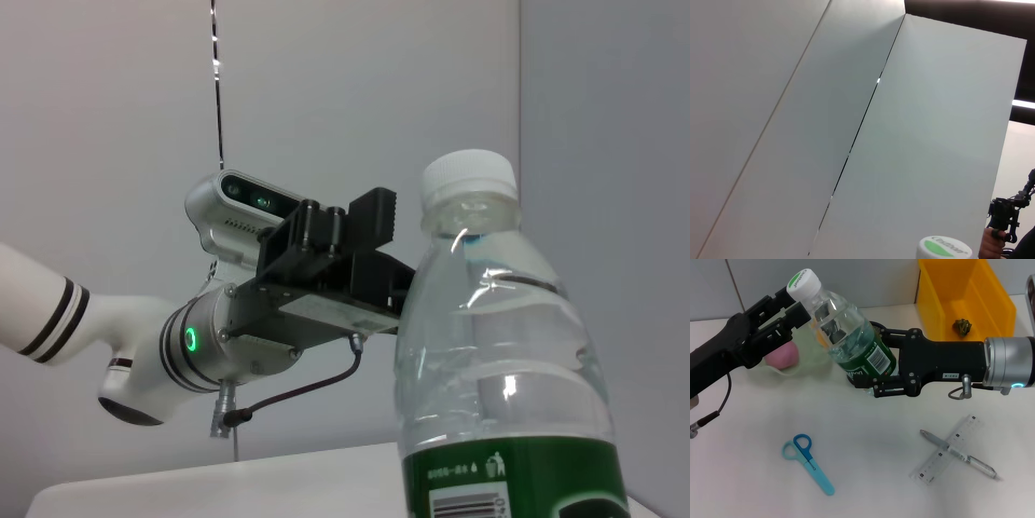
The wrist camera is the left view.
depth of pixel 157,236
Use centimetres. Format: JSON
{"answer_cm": 75.1}
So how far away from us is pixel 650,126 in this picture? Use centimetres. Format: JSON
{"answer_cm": 61.8}
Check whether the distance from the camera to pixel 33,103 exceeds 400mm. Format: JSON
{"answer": true}
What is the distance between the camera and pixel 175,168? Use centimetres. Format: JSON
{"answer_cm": 74.9}
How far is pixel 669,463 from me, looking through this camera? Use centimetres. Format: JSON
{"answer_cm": 61.9}
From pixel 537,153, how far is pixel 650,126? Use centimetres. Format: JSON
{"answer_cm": 20.2}
